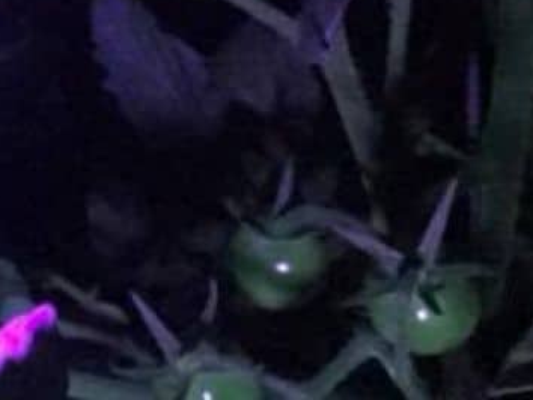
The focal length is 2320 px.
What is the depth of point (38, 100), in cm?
73.9
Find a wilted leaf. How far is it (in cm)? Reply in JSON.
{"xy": [152, 69], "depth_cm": 63.2}
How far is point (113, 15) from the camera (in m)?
0.632
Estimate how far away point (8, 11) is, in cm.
75.5
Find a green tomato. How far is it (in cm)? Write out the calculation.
Location: (428, 318)
Opposite edges: (372, 324), (479, 307)
Span in pixels = √((479 - 372)² + (324 - 307)²) = 108 px
Physical span ≈ 2.5 cm
Depth = focal length × physical span / span in pixels = 2320 × 2.5 / 108 = 53.7 cm
